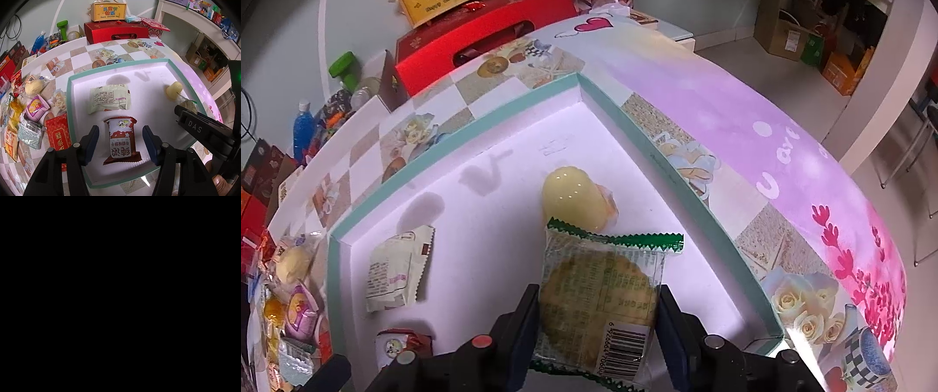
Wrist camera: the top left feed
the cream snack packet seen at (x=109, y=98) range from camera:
17.6 cm.
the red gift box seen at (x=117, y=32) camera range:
36.3 cm.
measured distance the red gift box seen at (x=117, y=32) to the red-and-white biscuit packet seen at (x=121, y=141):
47.0 cm.
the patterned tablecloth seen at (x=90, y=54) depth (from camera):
26.7 cm.
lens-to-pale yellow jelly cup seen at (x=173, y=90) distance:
18.5 cm.
